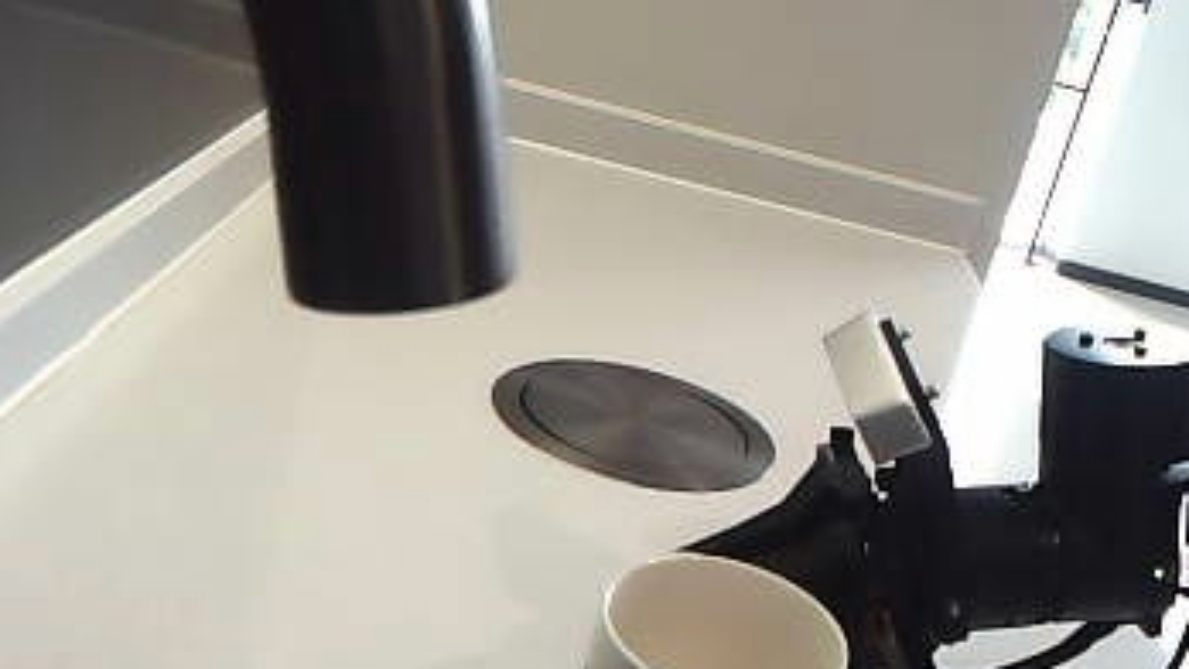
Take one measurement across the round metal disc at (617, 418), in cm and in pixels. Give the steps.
True span ≈ 16.2 cm
Edge pixels: (499, 379), (762, 467)
Span in pixels = sqrt((762 - 499)^2 + (467 - 379)^2) = 277 px
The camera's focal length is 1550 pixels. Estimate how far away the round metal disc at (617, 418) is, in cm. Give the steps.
Distance = focal length * true span / span in pixels = 1550 * 16.2 / 277 = 90.6 cm
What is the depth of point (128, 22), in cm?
81.2
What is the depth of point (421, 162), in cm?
14.8
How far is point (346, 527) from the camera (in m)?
0.712
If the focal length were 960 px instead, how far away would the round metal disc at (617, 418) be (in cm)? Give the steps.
Distance = focal length * true span / span in pixels = 960 * 16.2 / 277 = 56.1 cm
